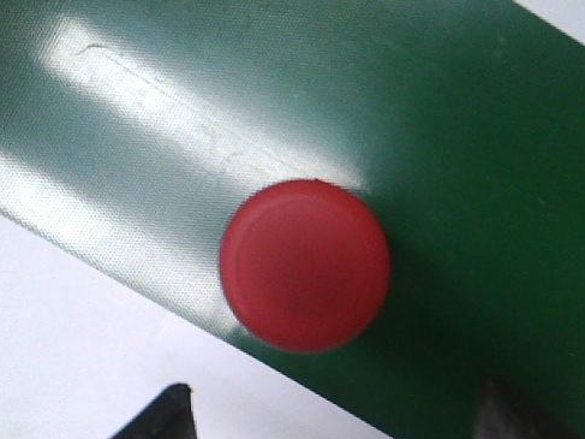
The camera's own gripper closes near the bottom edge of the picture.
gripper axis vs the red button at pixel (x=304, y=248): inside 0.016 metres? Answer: Nope.
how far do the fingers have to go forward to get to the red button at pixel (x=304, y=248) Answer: Approx. 0.024 metres.
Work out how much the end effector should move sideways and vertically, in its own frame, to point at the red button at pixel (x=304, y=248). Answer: 0.010 metres to the left and 0.029 metres up.
